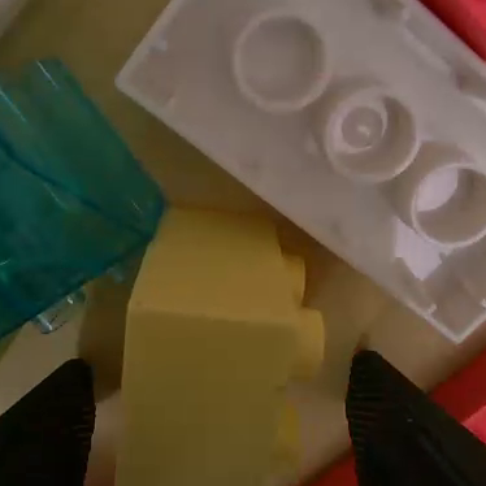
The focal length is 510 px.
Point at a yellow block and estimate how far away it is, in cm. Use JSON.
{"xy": [221, 334], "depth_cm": 5.7}
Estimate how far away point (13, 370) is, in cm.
9.9
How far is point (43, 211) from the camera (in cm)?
6.9
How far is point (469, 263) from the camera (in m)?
0.079
